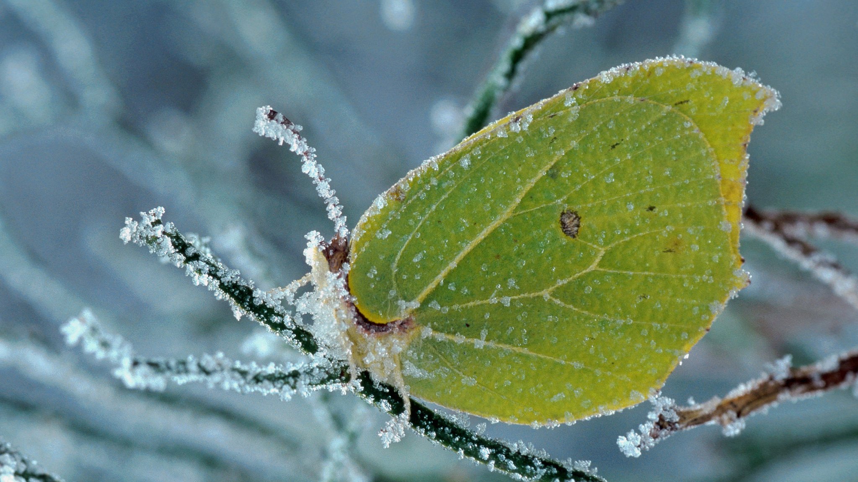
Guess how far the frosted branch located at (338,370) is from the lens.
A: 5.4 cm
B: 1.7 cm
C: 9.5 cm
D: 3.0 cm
A

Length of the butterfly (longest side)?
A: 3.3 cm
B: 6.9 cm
A

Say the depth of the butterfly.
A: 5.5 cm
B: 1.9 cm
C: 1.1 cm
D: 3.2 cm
A

